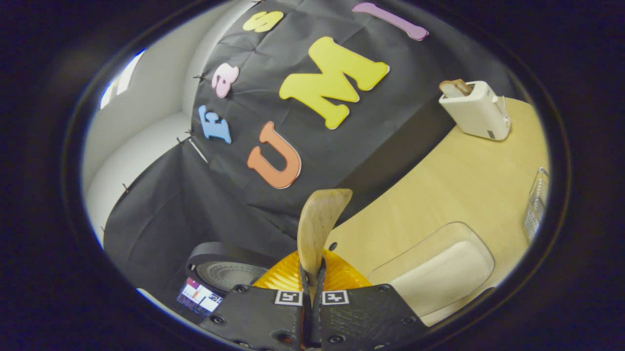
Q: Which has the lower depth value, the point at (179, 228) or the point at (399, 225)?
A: The point at (399, 225).
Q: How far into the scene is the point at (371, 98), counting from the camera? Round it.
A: Roughly 0.44 meters.
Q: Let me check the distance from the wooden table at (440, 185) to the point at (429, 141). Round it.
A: Roughly 0.23 meters.
